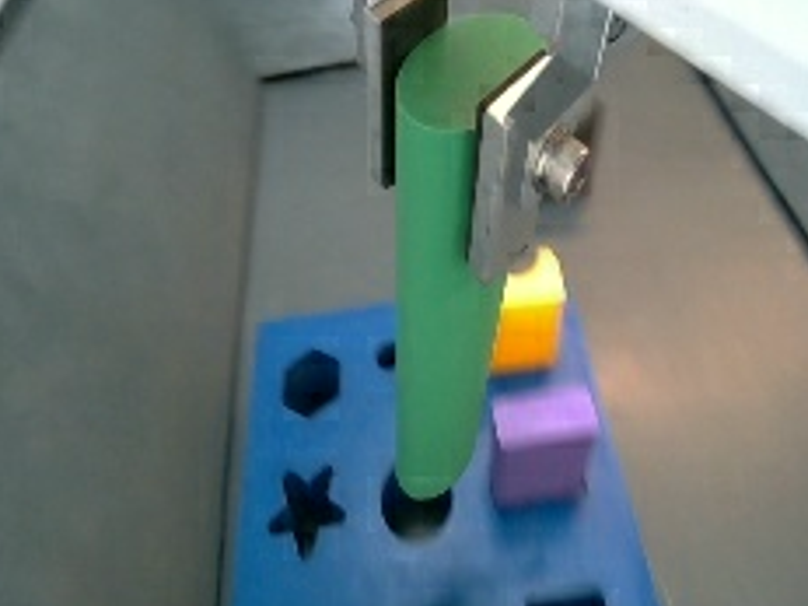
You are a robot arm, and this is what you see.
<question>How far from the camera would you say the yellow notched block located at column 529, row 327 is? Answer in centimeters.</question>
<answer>34.4 cm</answer>
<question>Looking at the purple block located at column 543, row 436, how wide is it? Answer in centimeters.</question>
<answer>5.2 cm</answer>
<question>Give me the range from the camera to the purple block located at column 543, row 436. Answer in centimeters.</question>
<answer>28.4 cm</answer>
